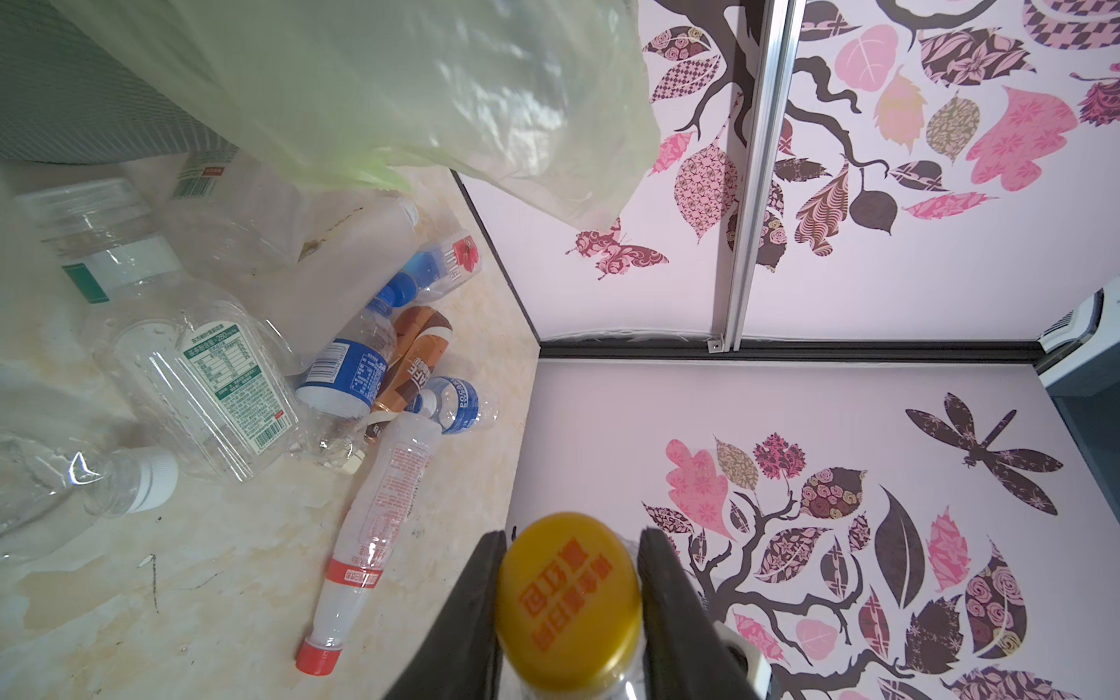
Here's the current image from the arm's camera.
> In the photo, compared with the green-and-white label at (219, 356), is the yellow cap at (569, 596) down or up?
Down.
> With the camera as the reference point, is the green-and-white label farther or closer than the yellow cap at (569, 596)?
Farther.
> Which direction, right or left, gets the green-and-white label over to the yellow cap at (569, 596)?
Right.
